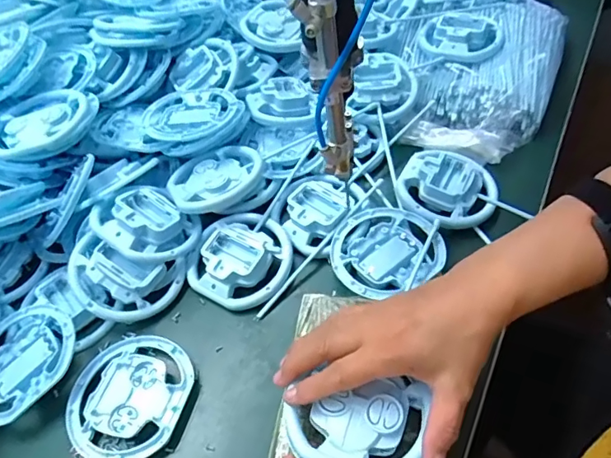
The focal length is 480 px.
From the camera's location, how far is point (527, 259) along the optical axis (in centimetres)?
31.7

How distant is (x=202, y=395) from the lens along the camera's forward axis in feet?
1.340

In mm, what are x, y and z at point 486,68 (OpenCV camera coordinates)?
(226, -200, 602)

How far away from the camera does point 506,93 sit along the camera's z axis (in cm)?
56.3

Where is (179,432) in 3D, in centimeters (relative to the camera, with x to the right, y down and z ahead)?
(-10.2, 16.4, 38.9)

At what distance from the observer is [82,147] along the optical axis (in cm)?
54.8

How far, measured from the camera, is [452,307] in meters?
0.317

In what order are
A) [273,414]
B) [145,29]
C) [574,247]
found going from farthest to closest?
[145,29] > [273,414] > [574,247]

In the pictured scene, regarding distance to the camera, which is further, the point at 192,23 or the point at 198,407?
the point at 192,23

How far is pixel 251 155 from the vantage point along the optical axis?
1.684 ft

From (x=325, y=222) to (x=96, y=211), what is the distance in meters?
0.225

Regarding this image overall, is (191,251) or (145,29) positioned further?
(145,29)

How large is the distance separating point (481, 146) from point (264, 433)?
0.373m

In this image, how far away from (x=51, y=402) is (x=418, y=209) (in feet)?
1.249

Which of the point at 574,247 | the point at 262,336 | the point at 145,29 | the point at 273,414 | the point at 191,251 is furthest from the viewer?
the point at 145,29

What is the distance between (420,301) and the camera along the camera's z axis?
1.088 ft

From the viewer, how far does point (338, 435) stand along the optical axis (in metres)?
0.329

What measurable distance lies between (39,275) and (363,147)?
0.378m

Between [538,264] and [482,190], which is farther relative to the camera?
[482,190]

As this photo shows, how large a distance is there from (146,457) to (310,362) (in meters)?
0.155

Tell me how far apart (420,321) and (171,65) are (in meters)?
0.456

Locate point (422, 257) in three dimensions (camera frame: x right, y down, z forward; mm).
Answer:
(112, 27, 458)

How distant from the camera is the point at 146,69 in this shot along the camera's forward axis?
588 mm
